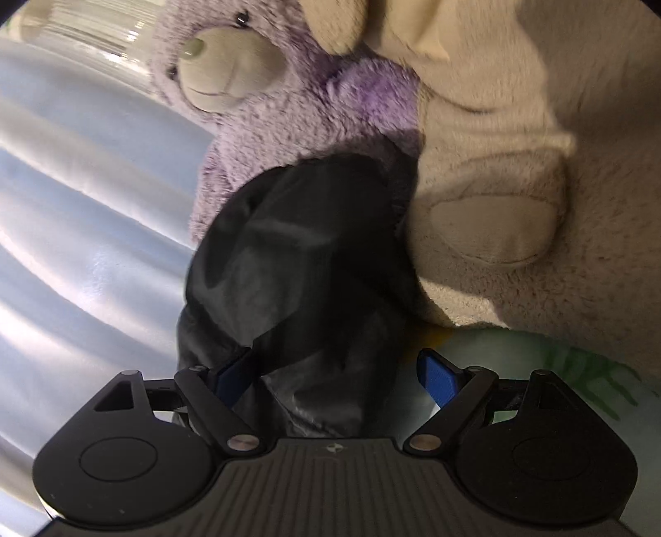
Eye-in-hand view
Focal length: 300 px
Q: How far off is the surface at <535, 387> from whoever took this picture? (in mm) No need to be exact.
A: 73 millimeters.
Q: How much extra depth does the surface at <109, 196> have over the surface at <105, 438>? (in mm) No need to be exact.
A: 344 millimeters.
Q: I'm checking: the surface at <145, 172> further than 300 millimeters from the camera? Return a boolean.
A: true
